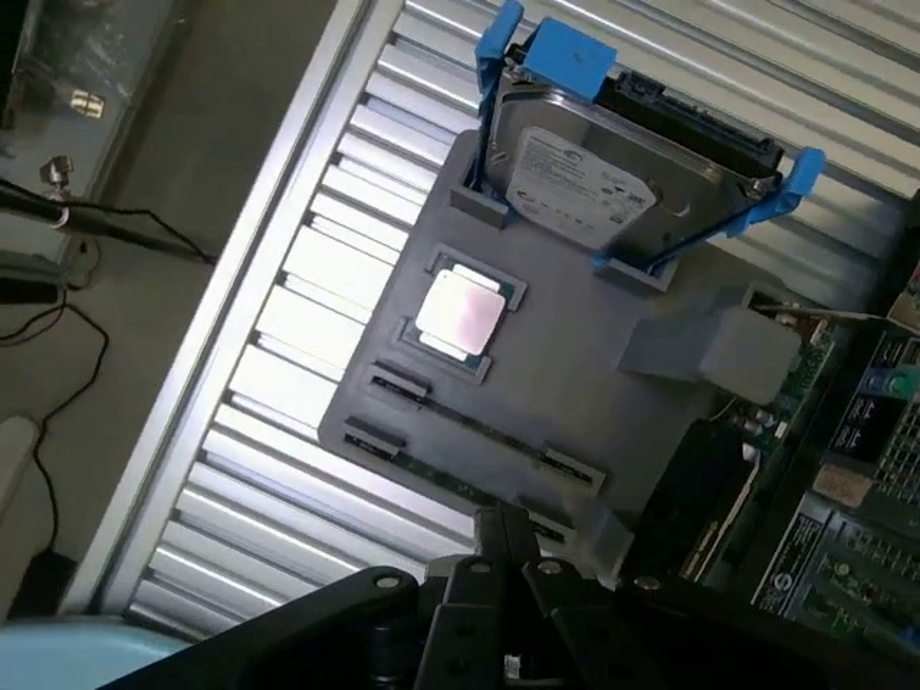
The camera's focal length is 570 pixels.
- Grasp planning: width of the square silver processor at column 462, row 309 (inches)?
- 1.7 inches
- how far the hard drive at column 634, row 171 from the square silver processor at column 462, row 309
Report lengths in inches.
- 5.3 inches
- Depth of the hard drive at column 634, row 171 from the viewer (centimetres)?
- 21.1 centimetres
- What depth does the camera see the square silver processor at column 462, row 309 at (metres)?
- 0.320 metres
